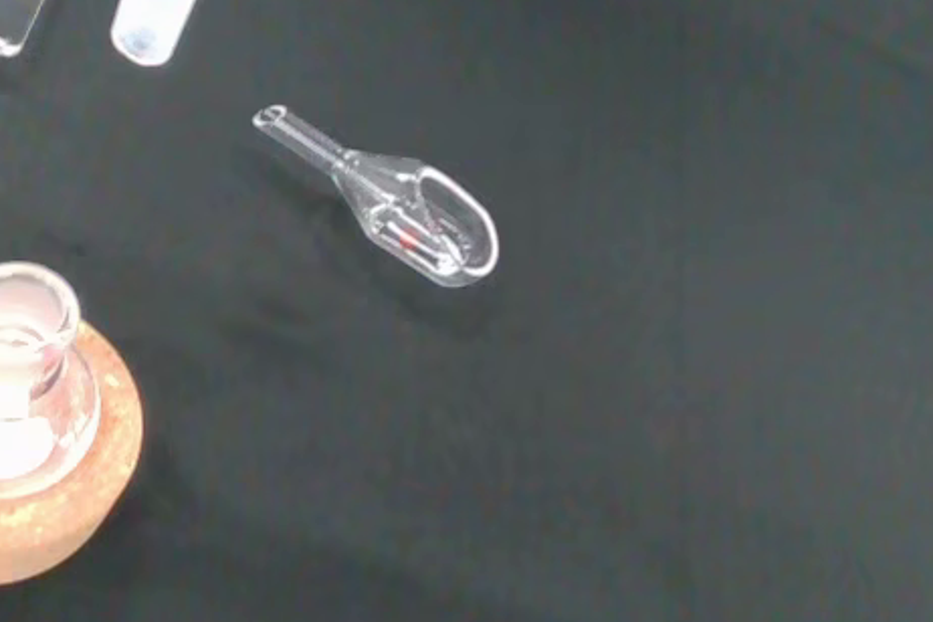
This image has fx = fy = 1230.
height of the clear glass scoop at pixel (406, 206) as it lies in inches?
0.9 inches
